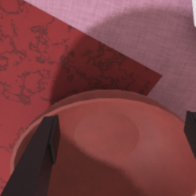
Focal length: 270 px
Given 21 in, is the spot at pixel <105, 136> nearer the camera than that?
yes
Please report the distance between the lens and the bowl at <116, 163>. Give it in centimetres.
33.2 cm
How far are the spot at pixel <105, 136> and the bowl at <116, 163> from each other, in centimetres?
4.4 cm
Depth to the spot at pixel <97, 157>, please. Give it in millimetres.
329 mm
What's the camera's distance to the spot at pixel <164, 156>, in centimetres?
30.7 cm
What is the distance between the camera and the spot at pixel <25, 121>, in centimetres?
30.5 cm
